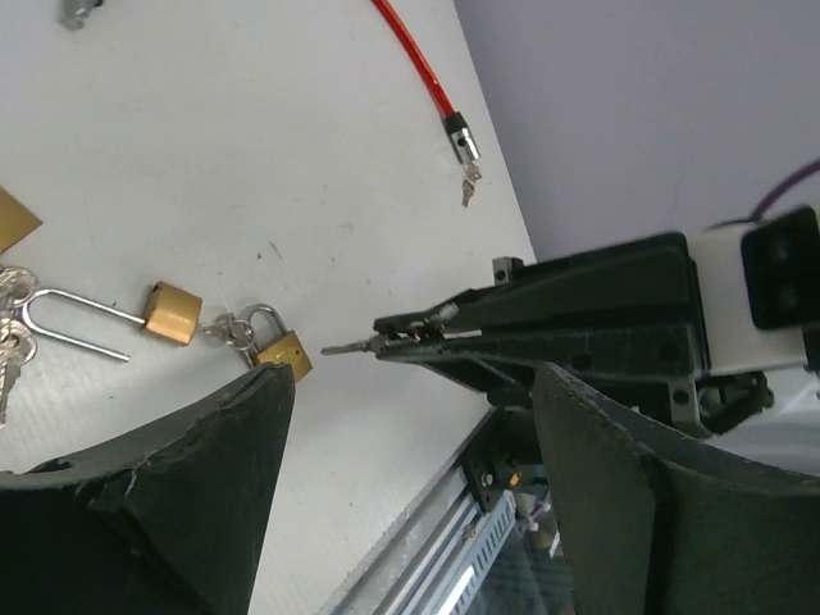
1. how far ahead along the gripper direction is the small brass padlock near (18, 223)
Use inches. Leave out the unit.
3.5
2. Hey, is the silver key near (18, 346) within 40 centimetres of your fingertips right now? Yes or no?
Yes
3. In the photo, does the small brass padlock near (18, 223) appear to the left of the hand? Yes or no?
Yes
